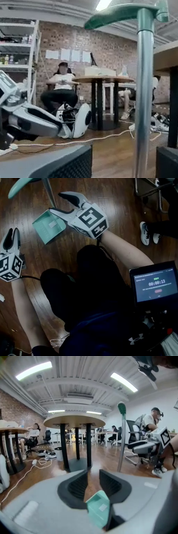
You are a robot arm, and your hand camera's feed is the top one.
Input: I'm checking: the point at (126,105) further than 1m from the camera?
Output: yes
Input: In terms of distance from the camera, does the point at (92,59) exceed the point at (82,41)?
Output: no
Input: Tell me if the point at (115,53) is nearer to the camera than 5.2m.
Output: yes
Input: Could you tell me how far apart the point at (92,59) and the point at (173,30) really are?
Output: 2.87m
